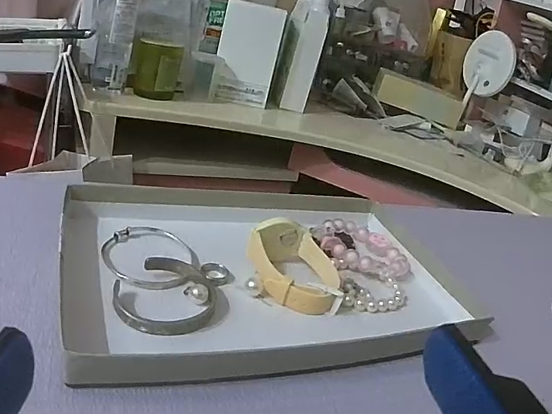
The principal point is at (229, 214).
> Estimate where the yellow watch is relative to the camera in 3D, returning x, y, z in cm with axes x right, y down, z forward.
[3.6, 2.8, 35.9]
